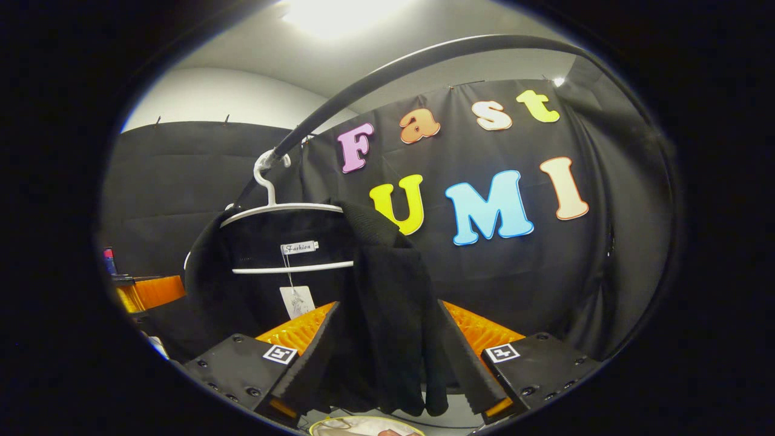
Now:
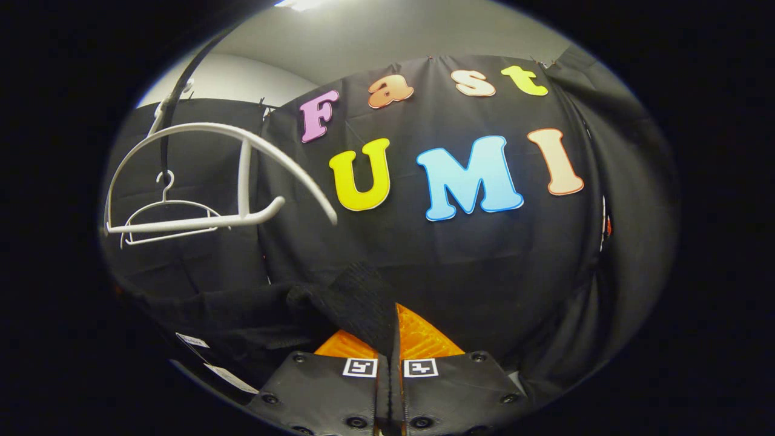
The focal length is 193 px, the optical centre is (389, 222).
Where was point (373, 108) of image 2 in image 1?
[405, 143]
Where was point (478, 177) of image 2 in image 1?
[496, 208]
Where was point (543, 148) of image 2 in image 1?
[553, 177]
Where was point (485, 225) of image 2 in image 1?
[502, 248]
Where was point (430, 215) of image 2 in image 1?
[456, 241]
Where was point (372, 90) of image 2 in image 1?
[402, 125]
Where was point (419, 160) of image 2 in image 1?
[447, 193]
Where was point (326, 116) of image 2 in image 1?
[363, 149]
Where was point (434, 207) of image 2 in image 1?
[460, 234]
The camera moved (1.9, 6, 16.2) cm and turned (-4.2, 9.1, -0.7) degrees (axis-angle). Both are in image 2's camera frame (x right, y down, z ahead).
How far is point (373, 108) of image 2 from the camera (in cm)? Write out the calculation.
Match in image 1: (405, 143)
Lens distortion: too large to triangulate
Estimated depth ≈ 76.0 cm
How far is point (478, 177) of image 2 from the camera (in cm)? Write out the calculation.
Match in image 1: (496, 208)
Lens distortion: too large to triangulate
Estimated depth ≈ 60.8 cm
